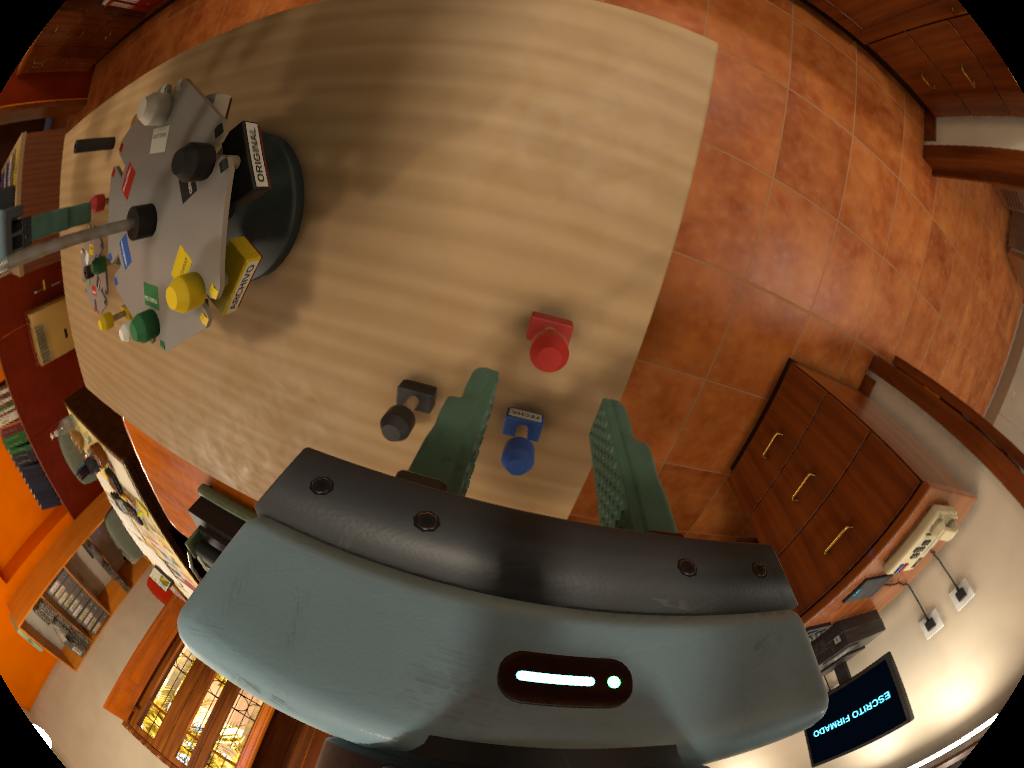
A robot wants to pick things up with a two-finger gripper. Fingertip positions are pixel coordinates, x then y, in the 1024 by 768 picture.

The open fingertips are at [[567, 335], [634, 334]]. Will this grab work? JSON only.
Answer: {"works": false, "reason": "finger_hits_object"}

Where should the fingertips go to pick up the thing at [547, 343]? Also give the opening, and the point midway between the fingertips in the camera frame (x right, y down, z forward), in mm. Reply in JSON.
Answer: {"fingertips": [[516, 338], [584, 340]], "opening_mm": 44, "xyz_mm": [24, -28, 223]}

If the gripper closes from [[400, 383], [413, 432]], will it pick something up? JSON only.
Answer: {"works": true}

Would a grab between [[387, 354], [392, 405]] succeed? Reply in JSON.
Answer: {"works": false, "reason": "finger_hits_object"}

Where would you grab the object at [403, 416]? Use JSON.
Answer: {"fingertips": [[384, 392], [431, 425]]}

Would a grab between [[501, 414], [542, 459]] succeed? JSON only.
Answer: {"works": true}

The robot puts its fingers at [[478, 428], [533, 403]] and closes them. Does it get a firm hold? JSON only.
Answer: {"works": false, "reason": "slips"}

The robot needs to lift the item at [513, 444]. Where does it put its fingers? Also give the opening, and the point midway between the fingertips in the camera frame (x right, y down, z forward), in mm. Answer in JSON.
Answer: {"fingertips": [[499, 455], [543, 421]], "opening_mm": 46, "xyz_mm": [6, 41, 259]}

